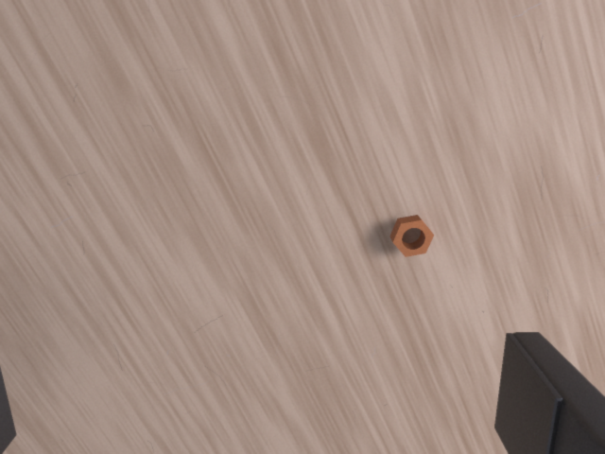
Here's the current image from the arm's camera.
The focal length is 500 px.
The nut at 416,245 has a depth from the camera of 0.181 metres.
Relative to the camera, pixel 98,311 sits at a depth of 0.192 metres.
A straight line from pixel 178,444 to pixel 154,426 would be 0.013 metres long.
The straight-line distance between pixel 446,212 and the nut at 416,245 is 0.016 metres.
